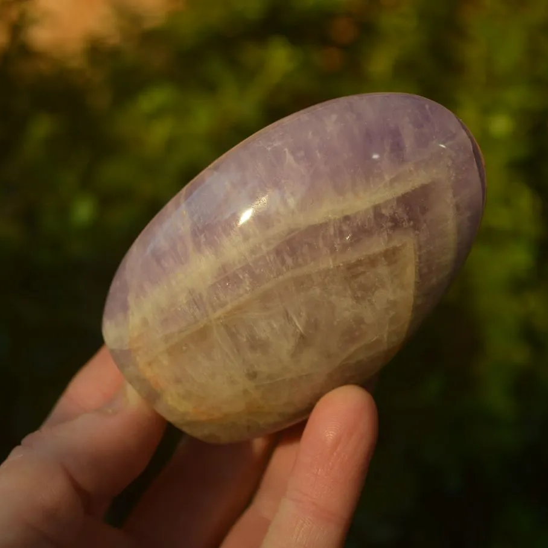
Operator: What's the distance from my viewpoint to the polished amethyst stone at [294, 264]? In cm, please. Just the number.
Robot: 23.1
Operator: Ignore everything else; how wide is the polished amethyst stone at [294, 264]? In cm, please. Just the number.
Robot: 5.6
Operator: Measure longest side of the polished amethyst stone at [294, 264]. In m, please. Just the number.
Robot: 0.090
